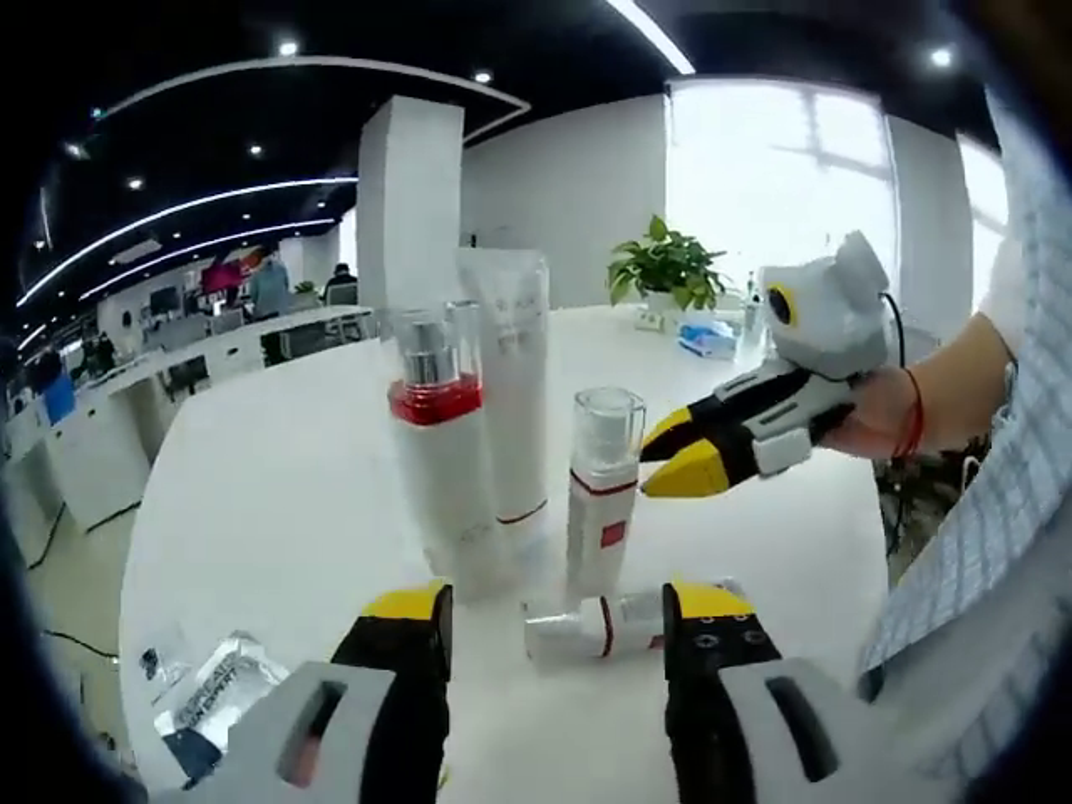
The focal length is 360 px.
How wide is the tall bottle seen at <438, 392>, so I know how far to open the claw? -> around 1.6 inches
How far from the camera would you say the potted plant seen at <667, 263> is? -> around 38.9 inches
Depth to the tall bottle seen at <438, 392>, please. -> around 5.6 inches
